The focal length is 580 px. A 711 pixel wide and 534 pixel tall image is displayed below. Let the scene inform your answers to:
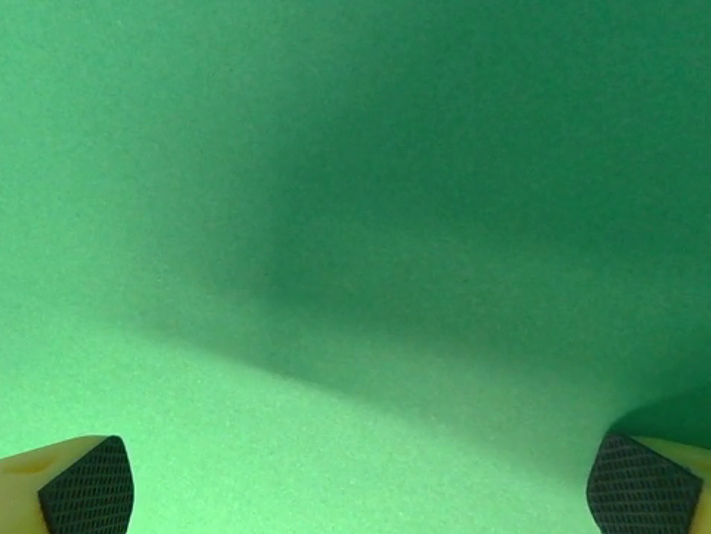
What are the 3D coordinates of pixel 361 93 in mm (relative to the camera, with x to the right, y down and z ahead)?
(1, -27, 88)

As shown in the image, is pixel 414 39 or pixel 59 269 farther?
pixel 59 269

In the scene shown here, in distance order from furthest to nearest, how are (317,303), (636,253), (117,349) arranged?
(117,349), (317,303), (636,253)

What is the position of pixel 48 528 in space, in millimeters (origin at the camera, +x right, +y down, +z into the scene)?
(-38, 32, 72)

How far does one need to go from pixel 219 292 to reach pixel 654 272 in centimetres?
7.2

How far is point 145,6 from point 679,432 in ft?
0.360

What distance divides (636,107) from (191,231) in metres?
0.076

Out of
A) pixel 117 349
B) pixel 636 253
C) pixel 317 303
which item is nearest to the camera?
pixel 636 253

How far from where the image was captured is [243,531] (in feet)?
0.398

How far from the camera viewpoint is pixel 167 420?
121 mm

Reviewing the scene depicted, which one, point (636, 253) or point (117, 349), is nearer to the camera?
point (636, 253)

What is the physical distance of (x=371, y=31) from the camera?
0.085 meters

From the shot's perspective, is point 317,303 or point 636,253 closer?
point 636,253

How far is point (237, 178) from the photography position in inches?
3.93

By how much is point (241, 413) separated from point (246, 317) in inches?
0.80

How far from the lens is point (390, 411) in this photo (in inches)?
3.98

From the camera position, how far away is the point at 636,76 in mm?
75

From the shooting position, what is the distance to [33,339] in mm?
131

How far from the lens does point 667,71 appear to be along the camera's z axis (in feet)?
0.243

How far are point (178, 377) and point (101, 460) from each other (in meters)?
0.032

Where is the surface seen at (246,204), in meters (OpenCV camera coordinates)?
(-0.019, -0.011, 0.101)

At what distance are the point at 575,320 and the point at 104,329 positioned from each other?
0.092 metres

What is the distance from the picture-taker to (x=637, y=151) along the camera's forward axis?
0.077 meters
